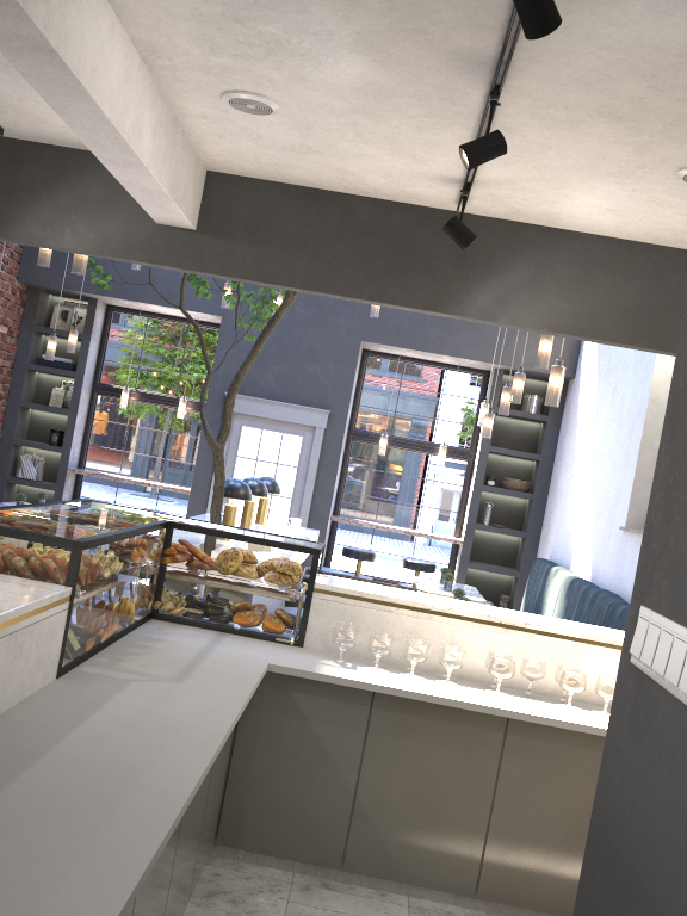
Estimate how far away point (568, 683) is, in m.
4.53
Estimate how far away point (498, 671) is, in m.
4.54
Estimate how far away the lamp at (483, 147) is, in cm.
344.9
